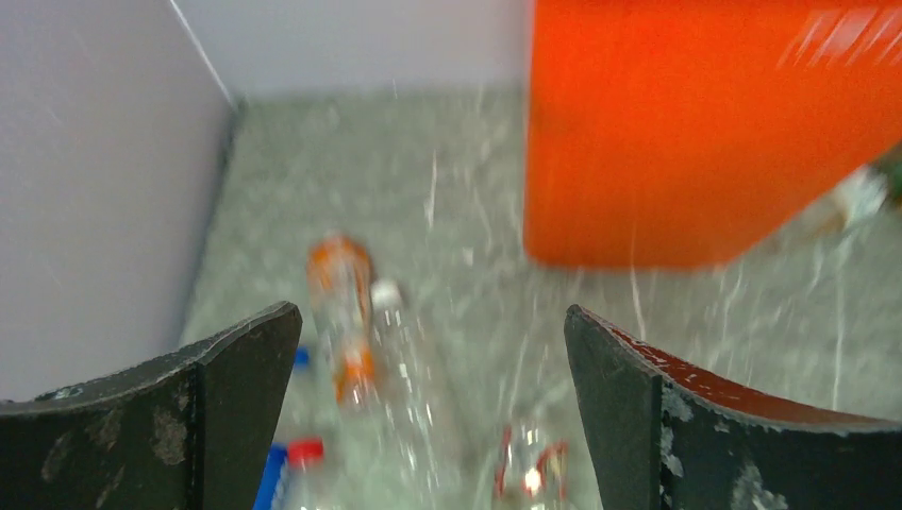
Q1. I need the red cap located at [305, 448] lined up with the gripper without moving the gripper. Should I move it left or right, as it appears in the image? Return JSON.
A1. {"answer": "right"}

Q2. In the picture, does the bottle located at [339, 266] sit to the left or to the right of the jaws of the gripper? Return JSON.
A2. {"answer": "left"}

